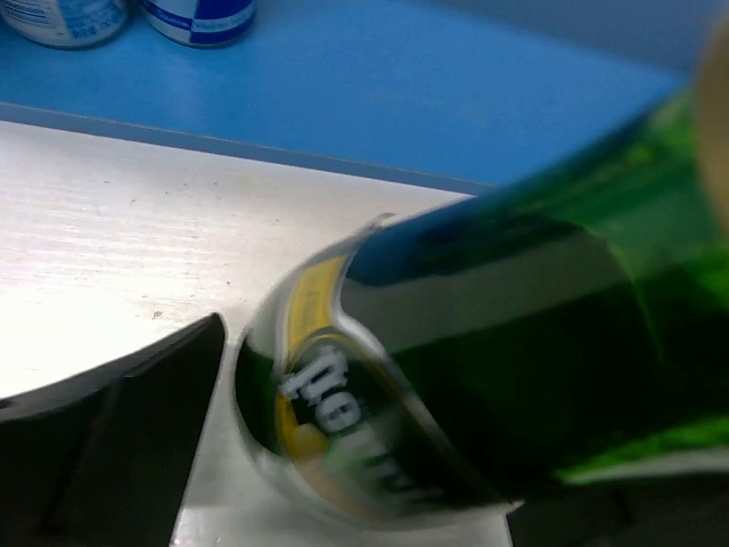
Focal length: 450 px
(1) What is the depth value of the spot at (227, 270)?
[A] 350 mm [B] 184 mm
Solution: B
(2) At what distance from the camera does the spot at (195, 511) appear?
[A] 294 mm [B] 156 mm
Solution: B
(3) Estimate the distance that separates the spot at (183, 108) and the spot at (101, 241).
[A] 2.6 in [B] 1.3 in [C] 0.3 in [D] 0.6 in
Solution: A
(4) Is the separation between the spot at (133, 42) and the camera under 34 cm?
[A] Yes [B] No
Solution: A
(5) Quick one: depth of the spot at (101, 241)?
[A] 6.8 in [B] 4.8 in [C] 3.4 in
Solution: A
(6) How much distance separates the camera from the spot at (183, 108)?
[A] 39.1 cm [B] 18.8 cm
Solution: B
